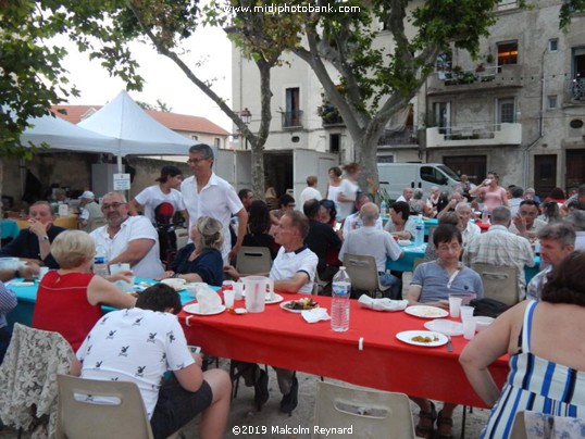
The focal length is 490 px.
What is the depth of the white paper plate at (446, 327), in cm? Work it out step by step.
Edges: (424, 323), (463, 332)
Actual span ≈ 20.9 cm
Apparent span = √((463 - 424)² + (332 - 323)²) = 40 px
Distance from the camera = focal length × actual span / apparent span = 490 × 20.9 / 40 = 256.0 cm
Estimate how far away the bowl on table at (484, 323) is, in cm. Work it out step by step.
Edges: (474, 319), (494, 319)
Actual span ≈ 10.2 cm
Apparent span = 494 - 474 = 20 px
Distance from the camera = focal length × actual span / apparent span = 490 × 10.2 / 20 = 249.9 cm
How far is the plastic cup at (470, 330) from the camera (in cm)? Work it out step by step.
Edges: (468, 318), (471, 339)
Actual span ≈ 10.7 cm
Apparent span = √((471 - 468)² + (339 - 318)²) = 21 px
Distance from the camera = focal length × actual span / apparent span = 490 × 10.7 / 21 = 249.7 cm
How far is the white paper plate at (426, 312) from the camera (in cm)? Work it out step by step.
Edges: (404, 309), (448, 314)
Actual span ≈ 26.2 cm
Apparent span = √((448 - 404)² + (314 - 309)²) = 44 px
Distance from the camera = focal length × actual span / apparent span = 490 × 26.2 / 44 = 291.8 cm
